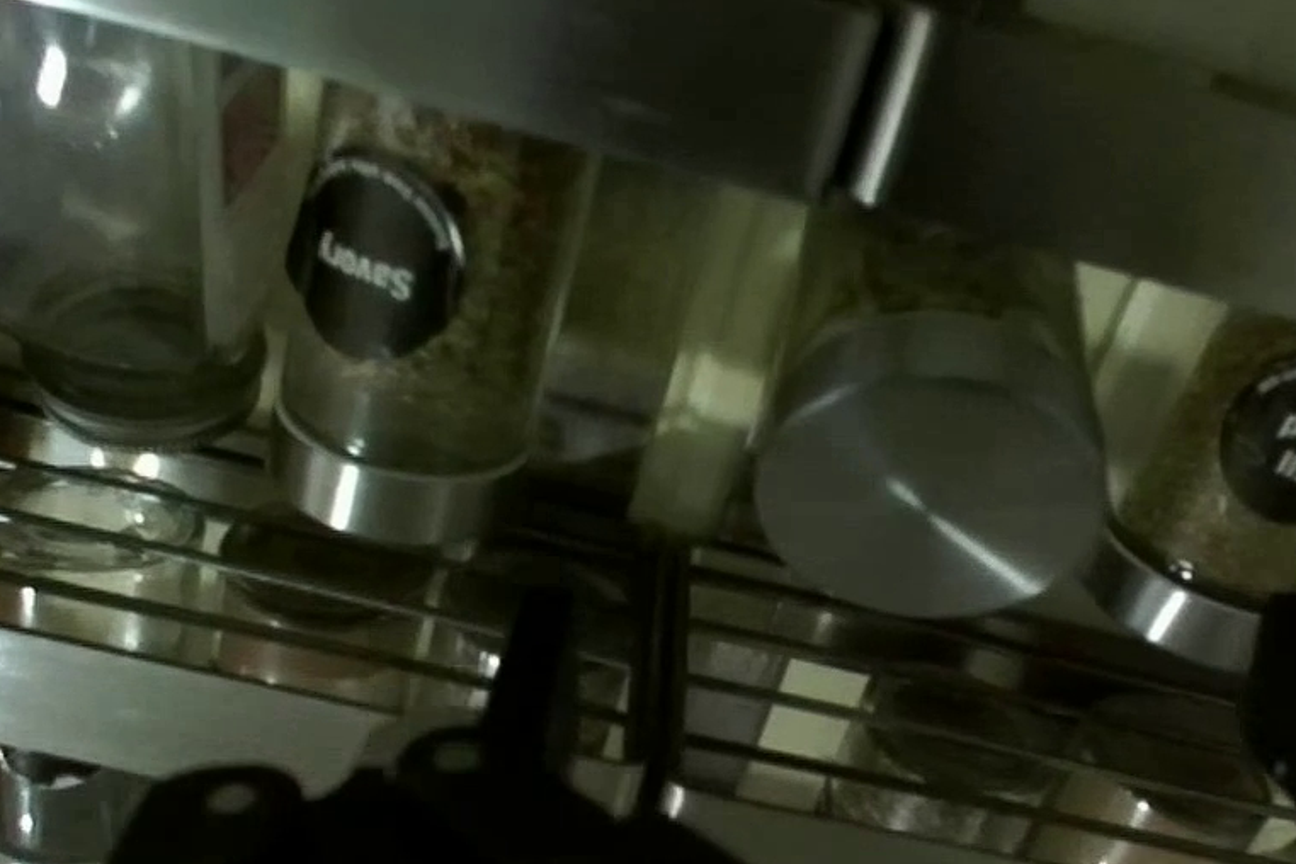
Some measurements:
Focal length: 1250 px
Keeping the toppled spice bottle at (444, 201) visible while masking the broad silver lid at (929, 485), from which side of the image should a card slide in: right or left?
Right

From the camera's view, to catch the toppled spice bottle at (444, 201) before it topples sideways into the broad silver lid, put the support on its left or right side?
Right

